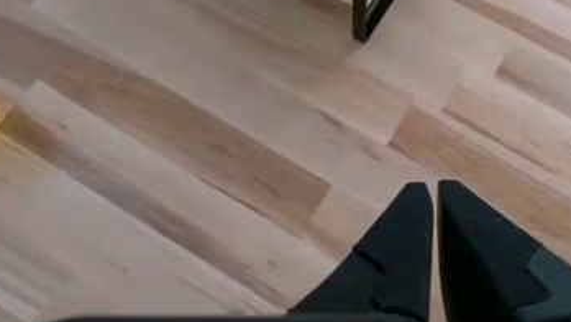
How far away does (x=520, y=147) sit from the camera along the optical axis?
370 millimetres

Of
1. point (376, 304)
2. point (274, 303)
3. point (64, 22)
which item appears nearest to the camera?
point (376, 304)

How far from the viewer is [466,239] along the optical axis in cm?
7.5

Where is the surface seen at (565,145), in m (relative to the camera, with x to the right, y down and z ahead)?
(0.207, -0.010, 0.366)

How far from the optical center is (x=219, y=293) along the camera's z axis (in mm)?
373

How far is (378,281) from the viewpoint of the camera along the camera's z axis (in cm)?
6.5

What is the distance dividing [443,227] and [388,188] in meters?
0.295

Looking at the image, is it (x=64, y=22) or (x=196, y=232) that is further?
(x=64, y=22)

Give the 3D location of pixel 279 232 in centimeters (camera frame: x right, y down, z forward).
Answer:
(-0.2, 4.8, 37.8)

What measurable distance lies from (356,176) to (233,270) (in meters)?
0.104

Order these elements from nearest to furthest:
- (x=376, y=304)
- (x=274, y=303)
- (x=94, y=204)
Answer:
(x=376, y=304)
(x=274, y=303)
(x=94, y=204)

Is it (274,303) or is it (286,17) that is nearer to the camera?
(274,303)

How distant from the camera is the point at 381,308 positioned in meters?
0.059

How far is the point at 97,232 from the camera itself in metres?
0.394

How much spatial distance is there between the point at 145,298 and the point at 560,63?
344mm

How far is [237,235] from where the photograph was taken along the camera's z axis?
1.251 ft

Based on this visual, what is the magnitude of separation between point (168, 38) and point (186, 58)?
2.3 centimetres

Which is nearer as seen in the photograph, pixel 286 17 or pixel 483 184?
pixel 483 184

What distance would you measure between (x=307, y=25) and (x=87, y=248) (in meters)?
0.221

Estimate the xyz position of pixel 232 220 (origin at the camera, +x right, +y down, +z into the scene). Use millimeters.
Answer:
(-34, 40, 384)

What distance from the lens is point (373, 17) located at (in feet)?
1.271

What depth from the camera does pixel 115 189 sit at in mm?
400

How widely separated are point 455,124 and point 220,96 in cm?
17.6
